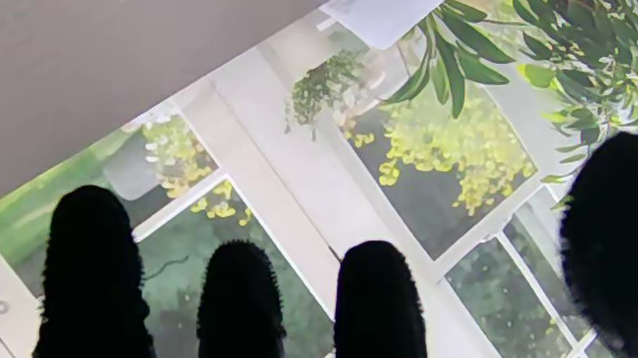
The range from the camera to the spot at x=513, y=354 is 70.7 centimeters.
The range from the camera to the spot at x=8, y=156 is 38.4 centimeters.
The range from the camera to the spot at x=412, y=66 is 72.4 centimeters.
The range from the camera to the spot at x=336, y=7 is 68.4 centimeters.
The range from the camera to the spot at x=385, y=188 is 67.7 centimeters.
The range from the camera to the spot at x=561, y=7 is 85.2 centimeters.
